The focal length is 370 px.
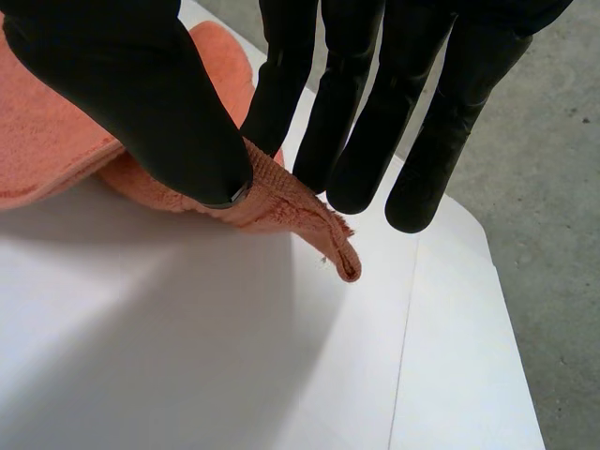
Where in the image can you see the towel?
[301,210]

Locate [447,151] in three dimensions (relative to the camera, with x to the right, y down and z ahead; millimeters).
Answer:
(47, -22, 116)

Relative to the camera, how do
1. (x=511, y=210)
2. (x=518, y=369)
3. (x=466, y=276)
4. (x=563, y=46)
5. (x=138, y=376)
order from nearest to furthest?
(x=138, y=376) < (x=518, y=369) < (x=466, y=276) < (x=563, y=46) < (x=511, y=210)

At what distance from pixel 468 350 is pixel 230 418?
0.725ft

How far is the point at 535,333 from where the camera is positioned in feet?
2.281

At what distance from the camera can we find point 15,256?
6.19 inches

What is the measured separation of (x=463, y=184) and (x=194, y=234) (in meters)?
0.543

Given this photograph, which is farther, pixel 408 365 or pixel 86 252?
pixel 408 365

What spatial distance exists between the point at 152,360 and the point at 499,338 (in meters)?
0.317

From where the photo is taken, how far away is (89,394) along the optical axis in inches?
5.36

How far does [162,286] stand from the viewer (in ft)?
0.612

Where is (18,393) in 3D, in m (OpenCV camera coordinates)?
(-0.095, 0.059, 0.125)

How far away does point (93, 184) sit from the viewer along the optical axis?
0.209 meters

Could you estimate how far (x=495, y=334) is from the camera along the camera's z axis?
0.347 m

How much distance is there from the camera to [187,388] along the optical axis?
0.516ft

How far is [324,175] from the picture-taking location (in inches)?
5.56

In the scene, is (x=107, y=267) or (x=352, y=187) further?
(x=107, y=267)

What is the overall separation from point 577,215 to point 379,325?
1.723 ft
